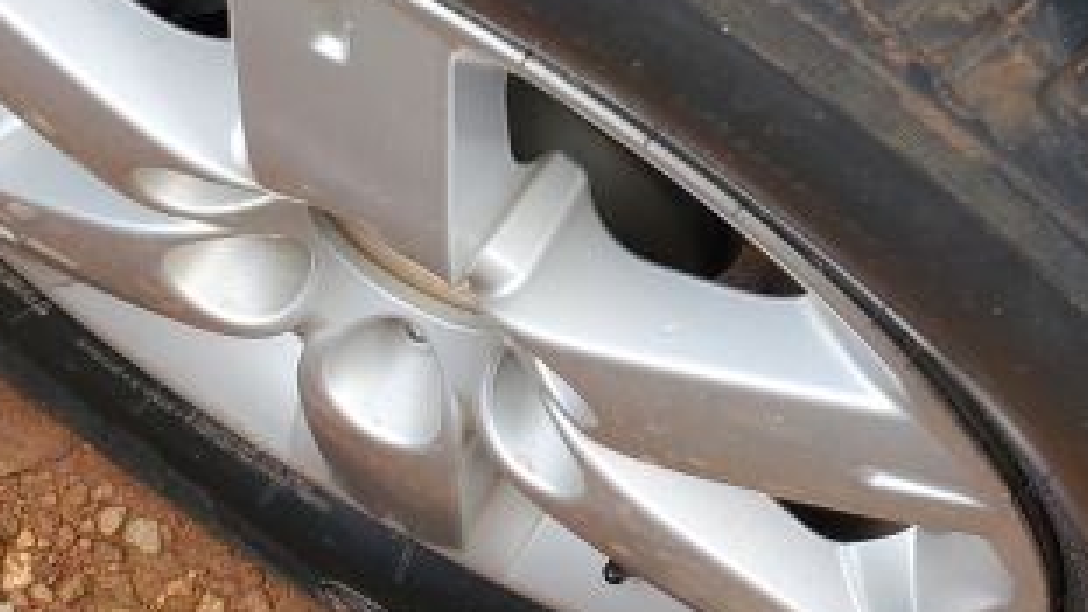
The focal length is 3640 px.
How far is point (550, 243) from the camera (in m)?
1.101
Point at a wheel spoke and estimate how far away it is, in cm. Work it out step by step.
Pixel: (722, 375)
Edges: (491, 250), (1002, 515)
Apparent span = sqrt((1002 - 491)^2 + (515 - 250)^2) = 576 px
Real span: about 17.0 cm
Distance from the camera = focal length * real span / apparent span = 3640 * 17.0 / 576 = 107.4 cm
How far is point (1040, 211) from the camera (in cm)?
92.2
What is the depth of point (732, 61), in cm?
93.0
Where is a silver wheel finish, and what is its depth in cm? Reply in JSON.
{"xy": [411, 271], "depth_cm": 120.2}
